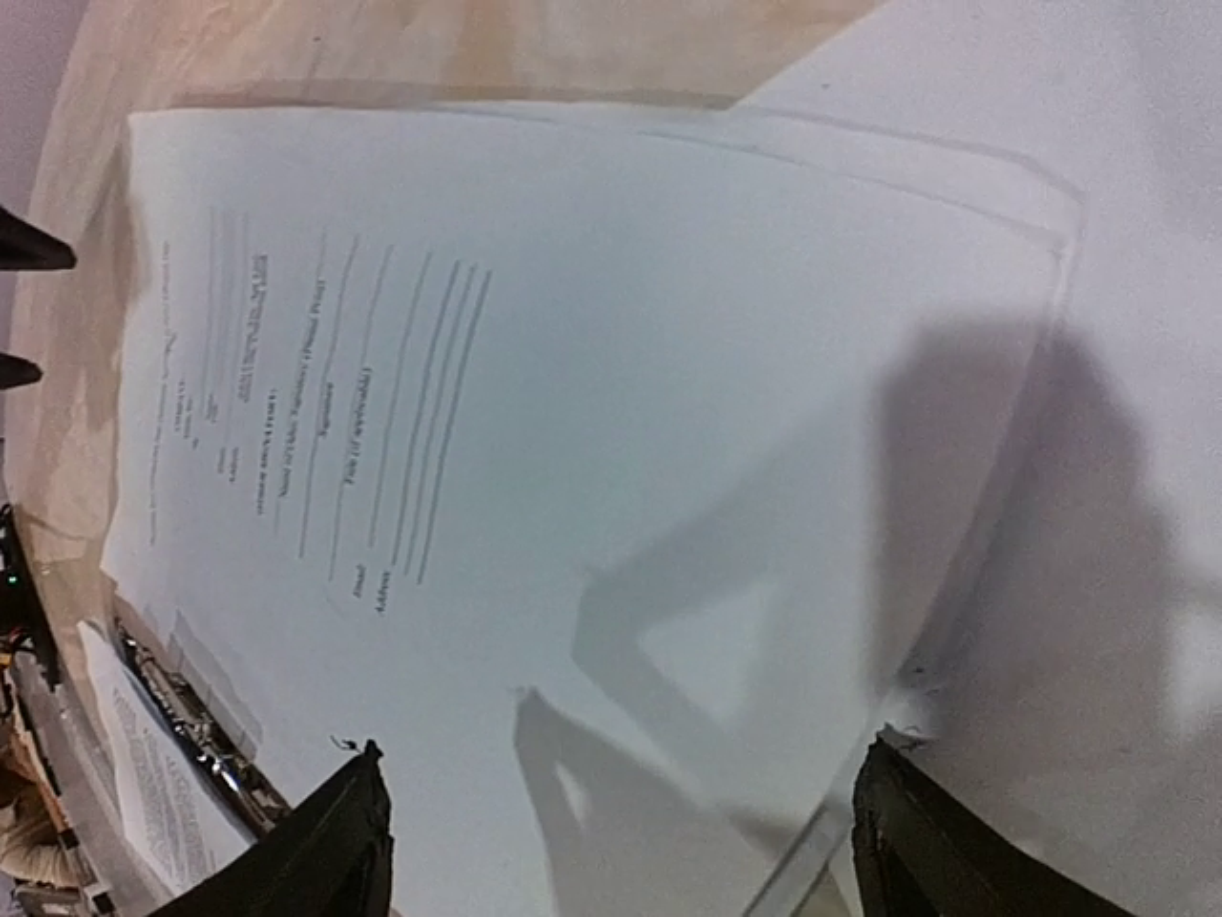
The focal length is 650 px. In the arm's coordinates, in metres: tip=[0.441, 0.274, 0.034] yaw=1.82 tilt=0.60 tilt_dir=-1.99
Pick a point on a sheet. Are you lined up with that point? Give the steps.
Sheet: pixel (545, 440)
Spot straight below the gripper: (678, 733)
Offset right in the image ≈ -0.026 m
Offset up in the image ≈ 0.054 m
Image right, in the arm's axes = (cos(yaw), sin(yaw)) = (cos(1.82), sin(1.82)) = (-0.247, 0.969)
Image up, in the arm's axes = (-sin(yaw), cos(yaw)) = (-0.969, -0.247)
Move = offset right * image right + offset up * image up = -0.026 * (-0.247, 0.969) + 0.054 * (-0.969, -0.247) = (-0.046, -0.039) m
Target = tip + move = (0.441, 0.274) + (-0.046, -0.039) = (0.395, 0.235) m
Length of the move = sqrt((-0.046)^2 + (-0.039)^2) = 0.060 m
Lined up (within 0.02 m)? 0.060 >= 0.02, so no
